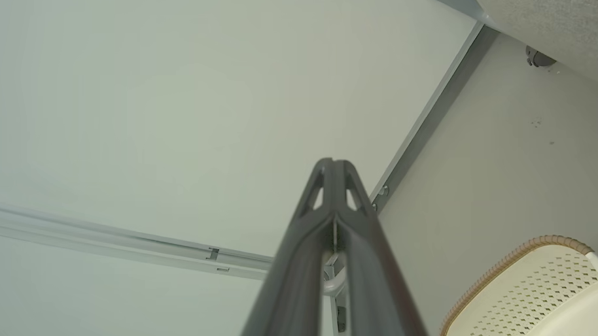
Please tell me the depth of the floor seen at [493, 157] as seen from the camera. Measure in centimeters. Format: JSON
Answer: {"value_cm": 65.6}
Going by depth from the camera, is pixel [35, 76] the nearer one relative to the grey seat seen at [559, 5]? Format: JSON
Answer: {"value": false}
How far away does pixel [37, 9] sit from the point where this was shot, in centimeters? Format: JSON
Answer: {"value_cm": 67.5}
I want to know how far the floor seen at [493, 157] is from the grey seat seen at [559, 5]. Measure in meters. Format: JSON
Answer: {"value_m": 0.489}
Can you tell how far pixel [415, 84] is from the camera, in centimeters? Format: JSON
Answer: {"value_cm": 77.0}
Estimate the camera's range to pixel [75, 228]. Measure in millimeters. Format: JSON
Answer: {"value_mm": 1024}
